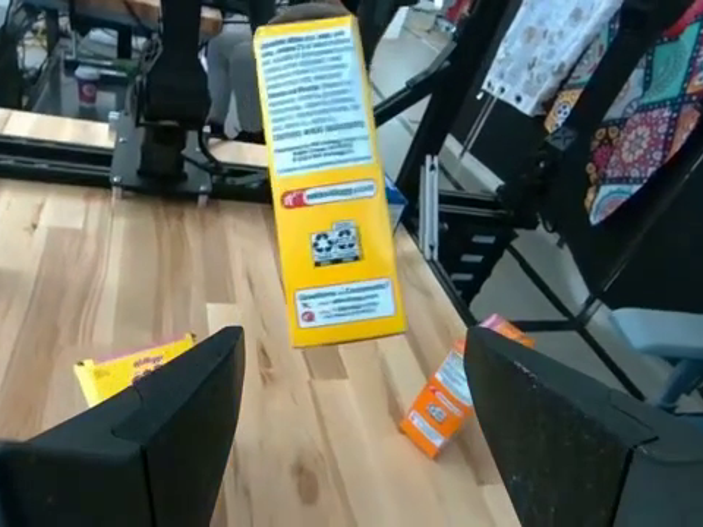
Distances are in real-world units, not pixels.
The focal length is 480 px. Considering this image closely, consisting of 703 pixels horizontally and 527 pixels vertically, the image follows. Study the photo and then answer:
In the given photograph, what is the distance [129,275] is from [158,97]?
0.209 m

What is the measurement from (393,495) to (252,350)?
7.24 inches

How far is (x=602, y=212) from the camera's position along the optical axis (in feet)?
8.268

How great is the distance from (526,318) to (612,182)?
84.2 cm

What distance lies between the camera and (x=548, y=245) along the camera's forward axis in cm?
306.9

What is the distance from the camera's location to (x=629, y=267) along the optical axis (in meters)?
2.401

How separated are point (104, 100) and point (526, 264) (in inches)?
94.03

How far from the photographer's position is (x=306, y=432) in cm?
41.2

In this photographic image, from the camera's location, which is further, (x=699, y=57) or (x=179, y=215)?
(x=699, y=57)

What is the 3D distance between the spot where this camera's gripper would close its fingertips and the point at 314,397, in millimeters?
353

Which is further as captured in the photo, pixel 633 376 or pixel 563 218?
pixel 563 218

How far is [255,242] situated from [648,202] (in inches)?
91.21

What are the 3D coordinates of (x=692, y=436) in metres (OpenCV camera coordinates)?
(0.044, 0.022, 0.063)

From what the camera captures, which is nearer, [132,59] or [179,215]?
[179,215]

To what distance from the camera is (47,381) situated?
0.368 metres

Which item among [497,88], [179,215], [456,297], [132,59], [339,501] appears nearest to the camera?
[339,501]

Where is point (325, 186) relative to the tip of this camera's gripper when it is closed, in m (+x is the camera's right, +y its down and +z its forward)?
(-0.012, -0.048, 0.062)

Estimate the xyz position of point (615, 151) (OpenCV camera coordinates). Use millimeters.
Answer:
(1327, -564, 2479)

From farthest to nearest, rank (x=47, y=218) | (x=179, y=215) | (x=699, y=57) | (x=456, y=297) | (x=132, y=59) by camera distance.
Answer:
(x=132, y=59) > (x=699, y=57) > (x=456, y=297) > (x=179, y=215) > (x=47, y=218)

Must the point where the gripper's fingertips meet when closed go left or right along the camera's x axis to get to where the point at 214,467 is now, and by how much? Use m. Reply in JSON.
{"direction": "left", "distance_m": 0.027}

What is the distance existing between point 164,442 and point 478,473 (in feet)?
1.427

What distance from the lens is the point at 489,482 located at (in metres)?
0.434

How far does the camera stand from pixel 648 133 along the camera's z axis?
230.0 cm

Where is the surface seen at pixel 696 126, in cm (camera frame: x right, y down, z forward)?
(144.7, -57.6, 209.1)

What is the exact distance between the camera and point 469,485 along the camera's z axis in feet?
1.397

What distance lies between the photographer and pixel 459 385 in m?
0.385

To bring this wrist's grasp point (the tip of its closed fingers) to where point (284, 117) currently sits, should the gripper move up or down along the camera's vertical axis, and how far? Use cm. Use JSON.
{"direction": "up", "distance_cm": 7.3}
